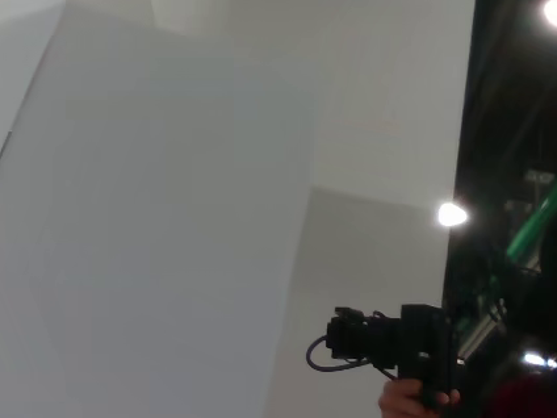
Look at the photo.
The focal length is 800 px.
(1) Could you check which is nearer to the camera, the spot at column 199, row 213 or the spot at column 512, row 71?
Solution: spot at column 199, row 213
(2) how far away is the spot at column 512, row 71 from the spot at column 137, row 146
Report lengths in centimetres.
Solution: 374.5
(3) Which one's further back, the spot at column 137, row 146 or the spot at column 539, row 157?
Solution: spot at column 539, row 157
(4) closest to cam between the spot at column 4, row 95 and the spot at column 377, row 71?
Solution: spot at column 4, row 95
(5) How far is the spot at column 377, row 71 from the spot at column 125, row 129 in centimetres?
Solution: 152.9
